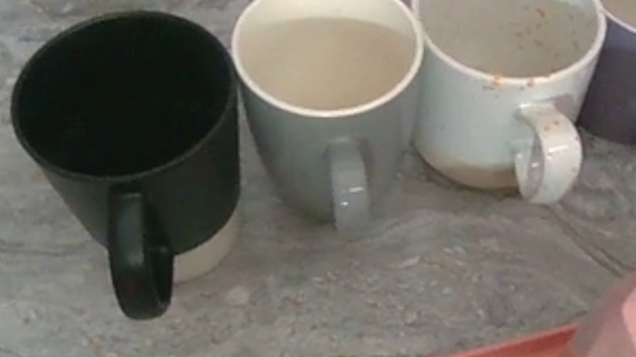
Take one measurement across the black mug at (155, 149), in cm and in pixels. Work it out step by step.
Physical size ≈ 11.9 cm
Opposite edges: (80, 26), (221, 257)
Apparent size = sqrt((221 - 80)^2 + (257 - 26)^2) = 271 px
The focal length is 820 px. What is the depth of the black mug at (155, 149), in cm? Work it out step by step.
Distance from the camera = focal length * physical size / apparent size = 820 * 11.9 / 271 = 36.0 cm
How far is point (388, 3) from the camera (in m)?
0.362
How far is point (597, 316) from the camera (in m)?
0.293
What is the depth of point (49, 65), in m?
0.335
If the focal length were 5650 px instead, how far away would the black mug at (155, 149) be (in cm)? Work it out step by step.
Distance from the camera = focal length * physical size / apparent size = 5650 * 11.9 / 271 = 248.1 cm
